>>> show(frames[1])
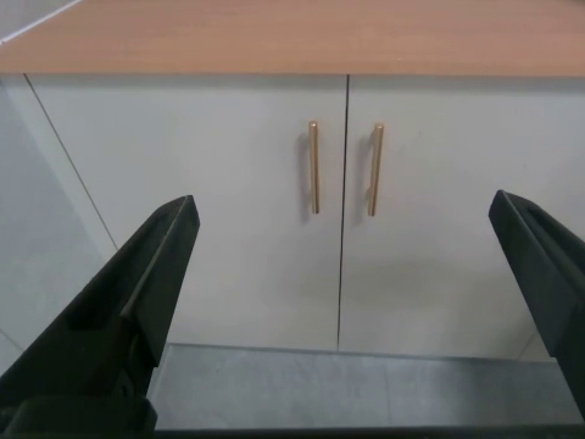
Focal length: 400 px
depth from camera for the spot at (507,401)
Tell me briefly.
Close to 86.8 cm.
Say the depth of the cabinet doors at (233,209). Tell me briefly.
Around 61.1 cm.
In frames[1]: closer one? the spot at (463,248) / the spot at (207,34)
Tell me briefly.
The spot at (207,34) is in front.
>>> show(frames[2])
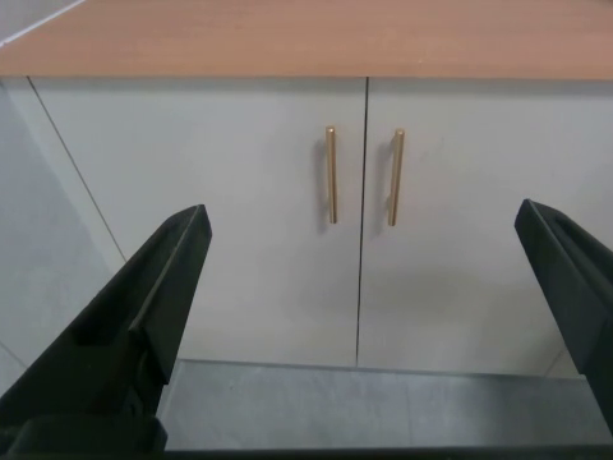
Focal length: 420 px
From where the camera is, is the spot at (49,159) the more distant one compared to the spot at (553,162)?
yes
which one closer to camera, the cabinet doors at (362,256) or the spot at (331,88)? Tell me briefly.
The spot at (331,88).
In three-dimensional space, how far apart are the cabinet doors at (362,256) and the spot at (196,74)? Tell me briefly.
That's roughly 34.5 cm.
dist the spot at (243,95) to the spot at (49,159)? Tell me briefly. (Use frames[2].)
The distance is about 29.8 cm.
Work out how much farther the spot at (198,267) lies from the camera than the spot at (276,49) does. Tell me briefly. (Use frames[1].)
It's 24.8 cm farther away.
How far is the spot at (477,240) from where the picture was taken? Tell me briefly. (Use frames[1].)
Roughly 61.1 cm.
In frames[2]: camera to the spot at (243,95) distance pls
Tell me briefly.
Estimated at 48.1 cm.
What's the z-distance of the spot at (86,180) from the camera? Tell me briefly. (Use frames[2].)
That's 59.6 cm.
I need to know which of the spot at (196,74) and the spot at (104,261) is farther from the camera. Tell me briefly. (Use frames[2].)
The spot at (104,261) is the more distant one.
